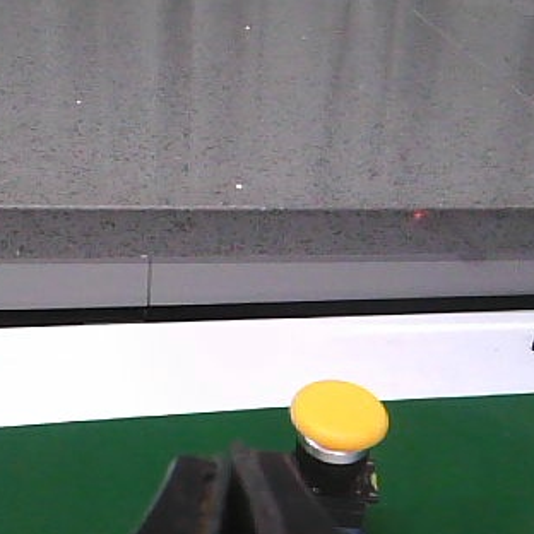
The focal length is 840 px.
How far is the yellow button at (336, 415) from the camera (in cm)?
33.2
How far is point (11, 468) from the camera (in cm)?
39.1
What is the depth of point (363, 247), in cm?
60.8
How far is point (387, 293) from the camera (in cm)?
64.6
